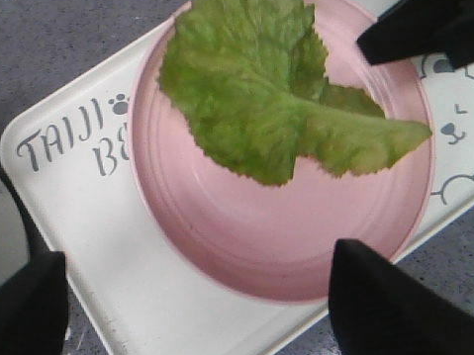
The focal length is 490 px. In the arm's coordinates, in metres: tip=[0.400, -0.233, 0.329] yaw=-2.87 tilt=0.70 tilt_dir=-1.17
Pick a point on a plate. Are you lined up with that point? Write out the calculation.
Plate: at (263, 239)
Where the gripper would land, going straight down: (223, 300)
Offset right in the image ~ 0.030 m
Offset up in the image ~ 0.044 m
Image right, in the arm's axes = (cos(yaw), sin(yaw)) = (cos(-2.87), sin(-2.87)) = (-0.963, -0.268)
Image up, in the arm's axes = (-sin(yaw), cos(yaw)) = (0.268, -0.963)
Move = offset right * image right + offset up * image up = 0.030 * (-0.963, -0.268) + 0.044 * (0.268, -0.963) = (-0.017, -0.050) m
Target = tip + move = (0.400, -0.233) + (-0.017, -0.050) = (0.383, -0.283) m
Distance to move = sqrt((-0.017)**2 + (-0.050)**2) = 0.053 m
Lined up (within 0.02 m)? 0.053 >= 0.02, so no
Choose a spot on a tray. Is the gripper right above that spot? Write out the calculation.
Tray: at (182, 337)
Where the gripper would land, going straight down: (223, 300)
Offset right in the image ~ -0.030 m
Offset up in the image ~ -0.026 m
Image right, in the arm's axes = (cos(yaw), sin(yaw)) = (cos(-2.87), sin(-2.87)) = (-0.963, -0.268)
Image up, in the arm's axes = (-sin(yaw), cos(yaw)) = (0.268, -0.963)
Move = offset right * image right + offset up * image up = -0.030 * (-0.963, -0.268) + (-0.026) * (0.268, -0.963) = (0.022, 0.033) m
Target = tip + move = (0.400, -0.233) + (0.022, 0.033) = (0.422, -0.200) m
Distance to move = sqrt(0.022**2 + 0.033**2) = 0.040 m
Lined up (within 0.02 m)? 0.040 >= 0.02, so no
